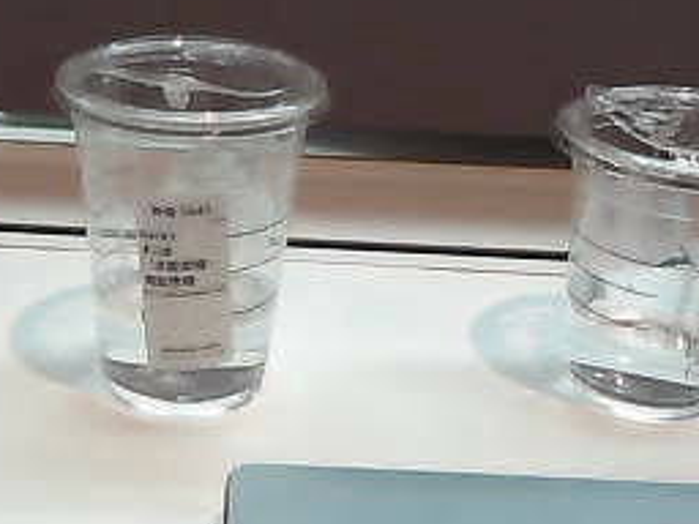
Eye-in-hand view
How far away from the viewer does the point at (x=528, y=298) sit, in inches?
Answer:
23.0 in.
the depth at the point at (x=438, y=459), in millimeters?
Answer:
Depth: 449 mm.
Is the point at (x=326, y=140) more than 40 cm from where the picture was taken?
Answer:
Yes
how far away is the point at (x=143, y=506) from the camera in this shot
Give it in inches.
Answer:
I'd estimate 15.9 in.
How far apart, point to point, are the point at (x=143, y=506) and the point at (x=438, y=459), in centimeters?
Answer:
Estimated: 11.0 cm.
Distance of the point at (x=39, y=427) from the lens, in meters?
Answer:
Around 0.443 m.
